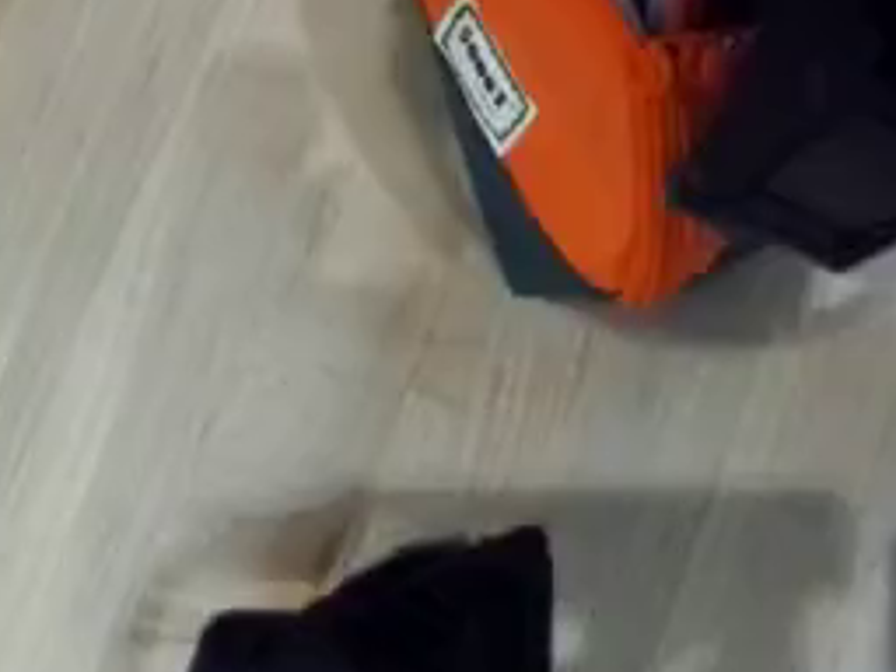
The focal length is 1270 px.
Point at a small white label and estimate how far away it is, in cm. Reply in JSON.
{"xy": [502, 106], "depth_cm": 32.6}
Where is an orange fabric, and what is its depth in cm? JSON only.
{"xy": [624, 89], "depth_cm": 28.4}
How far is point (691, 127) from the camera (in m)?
0.287
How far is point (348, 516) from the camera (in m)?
0.354
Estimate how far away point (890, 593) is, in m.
0.354
